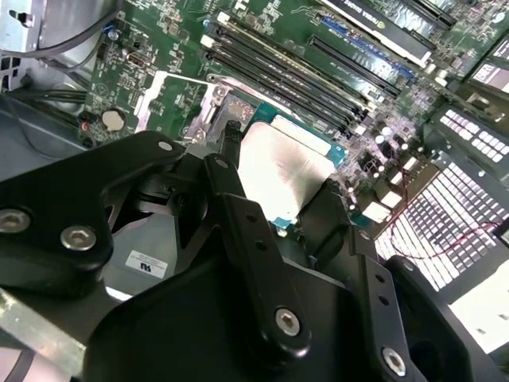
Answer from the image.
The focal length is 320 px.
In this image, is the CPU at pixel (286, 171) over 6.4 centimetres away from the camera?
Yes.
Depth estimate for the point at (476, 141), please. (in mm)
226 millimetres.
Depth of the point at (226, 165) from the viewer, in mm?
109 millimetres.
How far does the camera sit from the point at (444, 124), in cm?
26.5 centimetres.
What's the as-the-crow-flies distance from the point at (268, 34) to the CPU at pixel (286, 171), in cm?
16.2 centimetres.
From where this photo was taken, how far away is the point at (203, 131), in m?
0.296 metres.
